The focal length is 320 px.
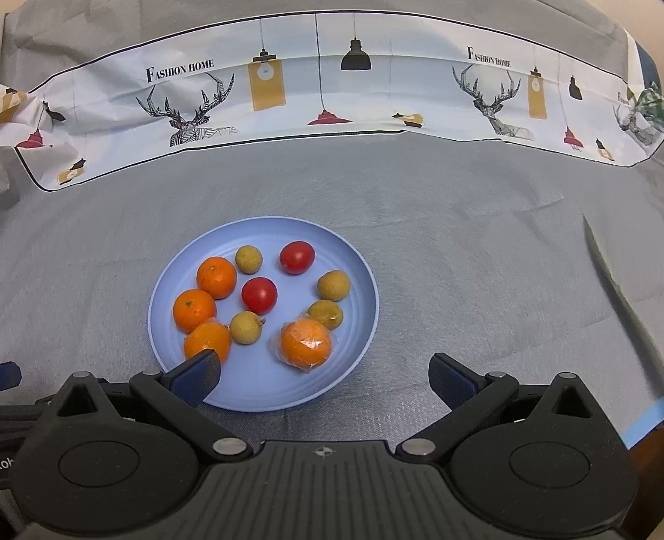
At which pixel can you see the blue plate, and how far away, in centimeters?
(362, 334), 25.2 centimeters

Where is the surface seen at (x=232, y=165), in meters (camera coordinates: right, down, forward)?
(-0.141, -0.150, 0.428)

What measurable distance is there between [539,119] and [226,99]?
70.8 centimetres

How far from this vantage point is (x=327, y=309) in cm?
25.8

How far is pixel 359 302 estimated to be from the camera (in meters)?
0.278

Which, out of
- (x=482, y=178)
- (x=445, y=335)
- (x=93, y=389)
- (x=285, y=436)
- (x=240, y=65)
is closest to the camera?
(x=93, y=389)

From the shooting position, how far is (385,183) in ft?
1.344

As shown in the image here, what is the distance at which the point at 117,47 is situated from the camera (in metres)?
0.379

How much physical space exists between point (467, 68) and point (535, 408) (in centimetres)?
69.5

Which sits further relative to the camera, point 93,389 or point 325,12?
point 325,12

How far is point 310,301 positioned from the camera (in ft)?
0.942

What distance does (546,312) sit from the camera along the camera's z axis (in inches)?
11.17

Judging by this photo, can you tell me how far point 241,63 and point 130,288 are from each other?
0.440 meters

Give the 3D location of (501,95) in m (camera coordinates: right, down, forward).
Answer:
(0.382, -0.396, 0.571)

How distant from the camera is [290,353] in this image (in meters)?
0.229

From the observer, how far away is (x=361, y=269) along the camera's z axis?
0.288 meters

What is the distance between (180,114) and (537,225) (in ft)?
2.059

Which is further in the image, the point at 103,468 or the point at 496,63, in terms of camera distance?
the point at 496,63
